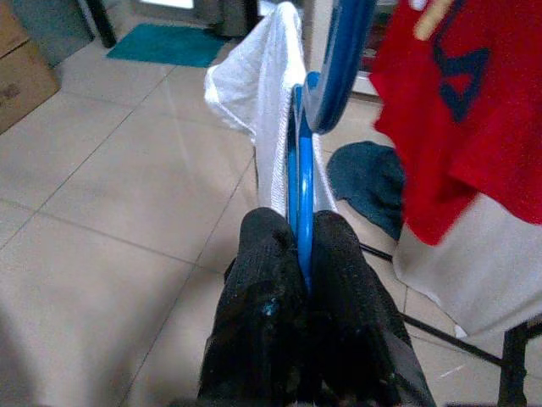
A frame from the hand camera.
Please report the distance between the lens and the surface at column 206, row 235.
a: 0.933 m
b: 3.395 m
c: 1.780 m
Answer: a: 0.933 m
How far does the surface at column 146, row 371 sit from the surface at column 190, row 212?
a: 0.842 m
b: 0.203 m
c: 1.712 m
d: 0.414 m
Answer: d: 0.414 m
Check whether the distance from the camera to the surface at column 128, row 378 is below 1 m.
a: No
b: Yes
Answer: b: Yes
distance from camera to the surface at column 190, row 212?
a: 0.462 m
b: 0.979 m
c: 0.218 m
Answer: b: 0.979 m
